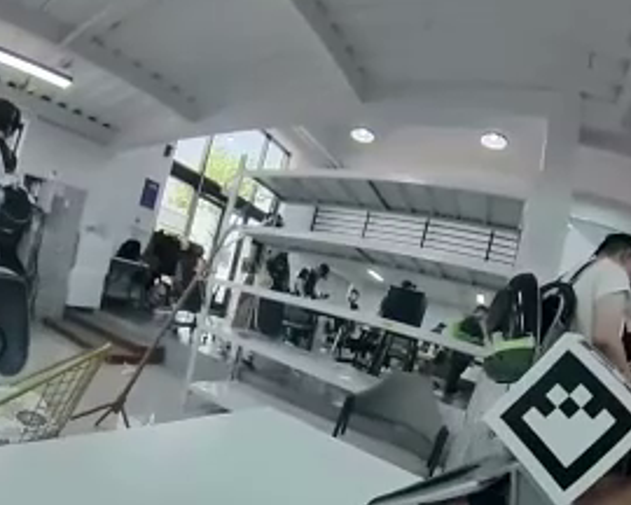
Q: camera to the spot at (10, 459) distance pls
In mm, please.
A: 233 mm
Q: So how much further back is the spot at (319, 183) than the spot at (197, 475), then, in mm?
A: 2227 mm
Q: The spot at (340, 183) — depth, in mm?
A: 2462 mm
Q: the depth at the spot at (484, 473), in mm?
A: 189 mm
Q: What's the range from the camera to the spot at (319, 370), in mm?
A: 2140 mm
